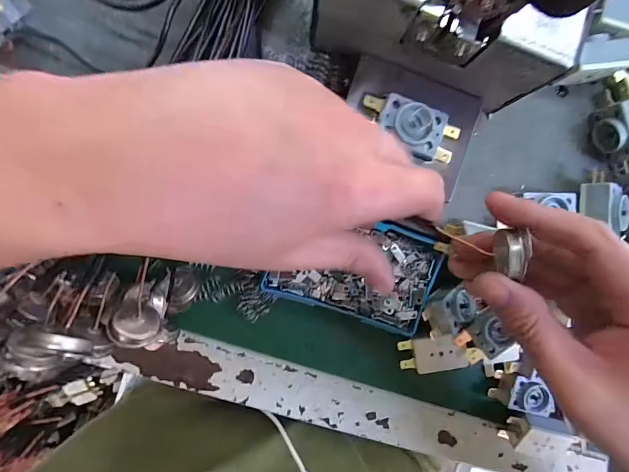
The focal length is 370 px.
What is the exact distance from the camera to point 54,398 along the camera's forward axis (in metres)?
0.716

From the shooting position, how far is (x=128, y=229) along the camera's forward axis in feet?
0.372

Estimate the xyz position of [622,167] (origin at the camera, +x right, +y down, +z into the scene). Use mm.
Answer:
(215, -48, 250)

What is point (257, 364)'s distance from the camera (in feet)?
0.918

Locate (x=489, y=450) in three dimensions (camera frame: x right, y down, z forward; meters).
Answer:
(0.143, 0.174, 0.296)

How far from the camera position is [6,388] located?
2.425 feet

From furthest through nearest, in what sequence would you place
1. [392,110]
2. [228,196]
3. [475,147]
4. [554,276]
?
[475,147]
[392,110]
[554,276]
[228,196]

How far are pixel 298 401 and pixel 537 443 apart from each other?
7.31 inches

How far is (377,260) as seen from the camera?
0.542 ft

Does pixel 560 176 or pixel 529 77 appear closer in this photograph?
pixel 529 77

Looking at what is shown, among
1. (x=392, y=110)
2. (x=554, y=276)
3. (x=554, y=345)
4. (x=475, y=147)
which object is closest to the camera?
(x=554, y=345)

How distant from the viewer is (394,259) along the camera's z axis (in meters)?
0.264

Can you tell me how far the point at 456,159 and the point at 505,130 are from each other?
5.8cm

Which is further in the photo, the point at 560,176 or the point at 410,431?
the point at 410,431

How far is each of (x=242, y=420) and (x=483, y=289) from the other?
9.75 inches

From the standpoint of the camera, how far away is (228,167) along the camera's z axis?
115mm

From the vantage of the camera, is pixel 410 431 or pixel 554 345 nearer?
pixel 554 345

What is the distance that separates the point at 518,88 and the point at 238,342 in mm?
256

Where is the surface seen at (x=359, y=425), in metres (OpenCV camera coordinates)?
(0.036, 0.146, 0.287)

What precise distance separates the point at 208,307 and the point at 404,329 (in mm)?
147

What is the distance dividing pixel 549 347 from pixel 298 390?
185 millimetres

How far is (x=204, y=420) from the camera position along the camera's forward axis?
12.26 inches

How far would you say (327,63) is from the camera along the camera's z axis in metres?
0.233
